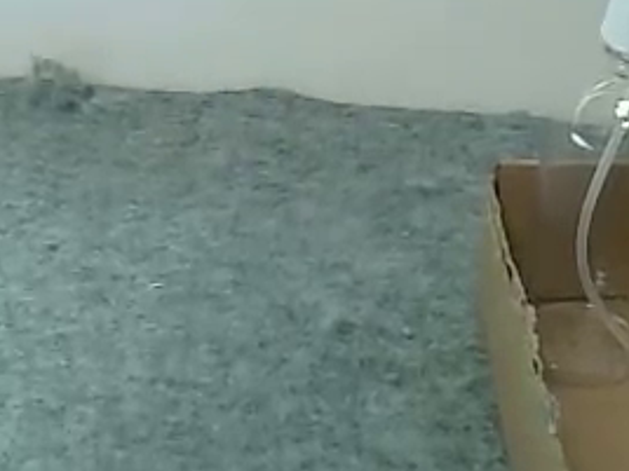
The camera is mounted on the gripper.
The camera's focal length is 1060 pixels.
Q1. How much distance separates the camera from the spot at [444, 465] in mm? Leave out the unit.
A1. 367

Q2. From where this photo was taken, how far away is the capped bottle @ [625, 174] in mm? Leave out the unit.
A2. 371

Q3. From the camera's point of view, is the spot at [472, 261] or the spot at [508, 437] farther away?
A3. spot at [472, 261]

Q4. Camera distance of the spot at [139, 179] in mm? Leave out the unit.
A4. 524

